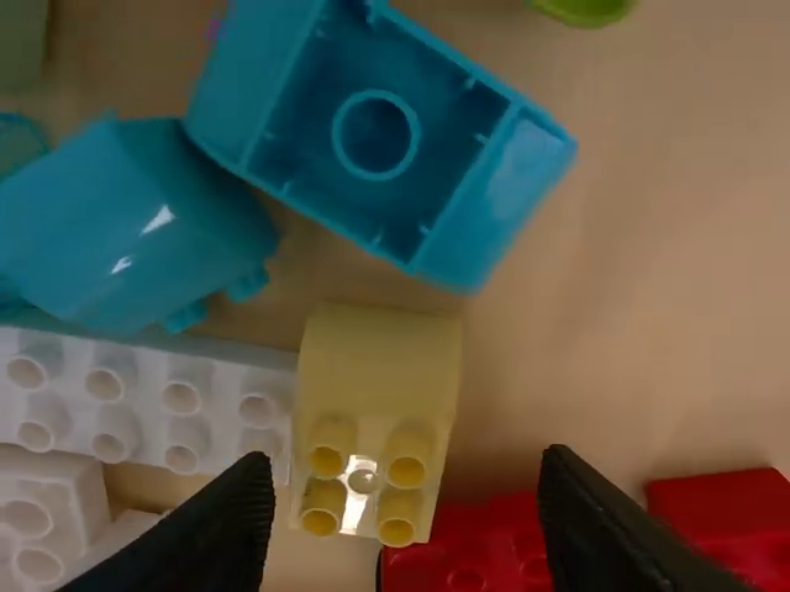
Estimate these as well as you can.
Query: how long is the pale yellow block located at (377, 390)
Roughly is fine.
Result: 5 cm.
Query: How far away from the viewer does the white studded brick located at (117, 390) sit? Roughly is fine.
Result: 10 cm.
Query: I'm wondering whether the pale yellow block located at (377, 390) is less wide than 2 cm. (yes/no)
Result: No.
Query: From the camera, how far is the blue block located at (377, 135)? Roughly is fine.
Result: 7 cm.
